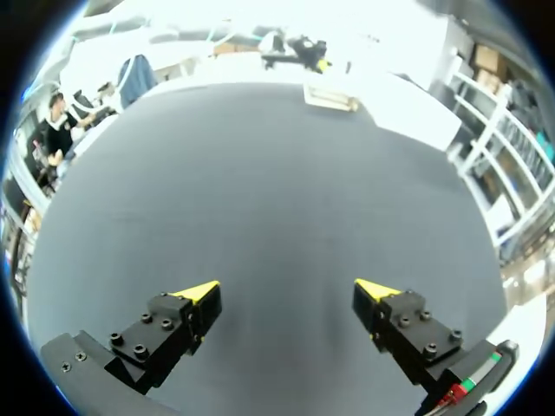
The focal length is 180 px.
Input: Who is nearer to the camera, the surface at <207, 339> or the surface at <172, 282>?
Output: The surface at <207, 339>
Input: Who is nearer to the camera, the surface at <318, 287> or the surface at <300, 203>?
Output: The surface at <318, 287>
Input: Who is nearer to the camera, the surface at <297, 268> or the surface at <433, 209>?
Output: The surface at <297, 268>
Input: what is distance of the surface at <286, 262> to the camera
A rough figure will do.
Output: About 8in
